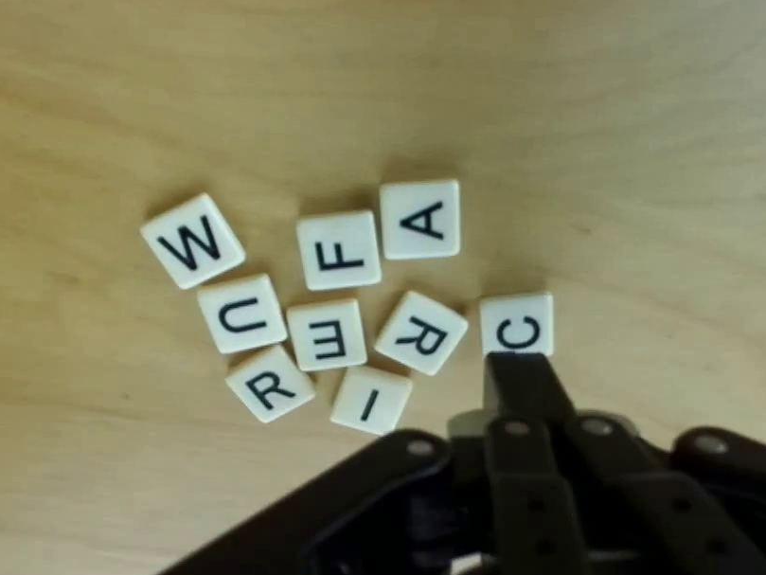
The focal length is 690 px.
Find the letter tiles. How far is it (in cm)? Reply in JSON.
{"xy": [326, 335], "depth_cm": 17.9}
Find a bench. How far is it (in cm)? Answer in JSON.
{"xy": [731, 251], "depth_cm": 17.7}
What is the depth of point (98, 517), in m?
0.213
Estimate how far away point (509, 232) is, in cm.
17.3
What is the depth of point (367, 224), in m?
0.165
